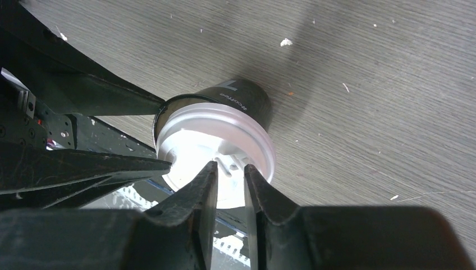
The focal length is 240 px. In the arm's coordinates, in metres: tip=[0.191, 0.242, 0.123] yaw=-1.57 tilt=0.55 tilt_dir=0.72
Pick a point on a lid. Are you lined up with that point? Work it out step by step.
Lid: pixel (216, 140)
Going straight down, the gripper lands at: (231, 166)
Offset right in the image ≈ -0.008 m
Offset up in the image ≈ 0.017 m
Image right, in the arm's axes = (cos(yaw), sin(yaw)) = (cos(-1.57), sin(-1.57)) = (0.001, -1.000)
Image up, in the arm's axes = (-sin(yaw), cos(yaw)) = (1.000, 0.001)
Move = offset right · image right + offset up · image up = -0.008 · (0.001, -1.000) + 0.017 · (1.000, 0.001) = (0.017, 0.008) m
Target = tip + move = (0.191, 0.242) + (0.017, 0.008) = (0.208, 0.250) m
Length of the move = √(0.017² + 0.008²) = 0.019 m
Lined up (within 0.02 m)? 0.019 < 0.02, so yes
